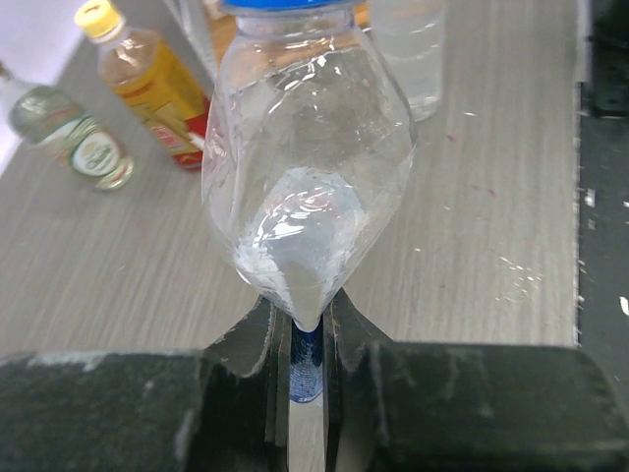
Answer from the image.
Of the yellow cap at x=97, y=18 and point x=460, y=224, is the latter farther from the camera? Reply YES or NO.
YES.
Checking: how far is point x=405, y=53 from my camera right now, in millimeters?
It's about 326 millimeters away.
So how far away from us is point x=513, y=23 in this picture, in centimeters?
Its depth is about 42.9 centimeters.
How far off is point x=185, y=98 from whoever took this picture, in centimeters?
Depth: 36.6 centimeters.
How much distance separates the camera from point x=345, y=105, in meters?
Estimated at 0.103 meters.
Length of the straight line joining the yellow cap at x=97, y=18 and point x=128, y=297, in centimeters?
Approximately 25.8 centimeters.
